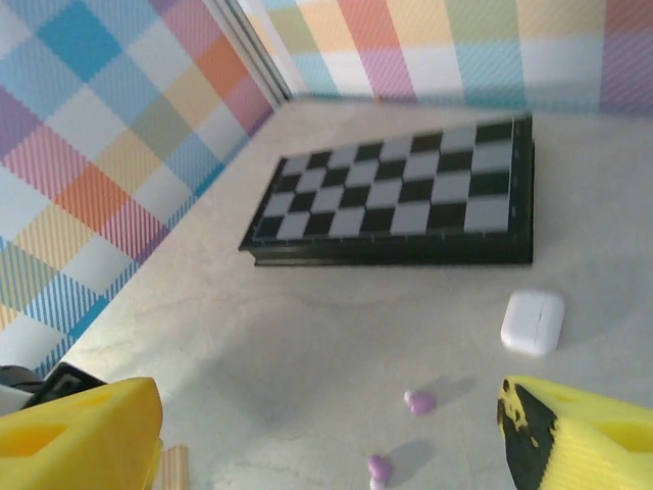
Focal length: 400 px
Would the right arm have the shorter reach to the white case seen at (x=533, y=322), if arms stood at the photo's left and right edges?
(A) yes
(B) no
A
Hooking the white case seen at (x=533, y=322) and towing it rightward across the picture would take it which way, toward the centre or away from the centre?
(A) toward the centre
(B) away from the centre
B
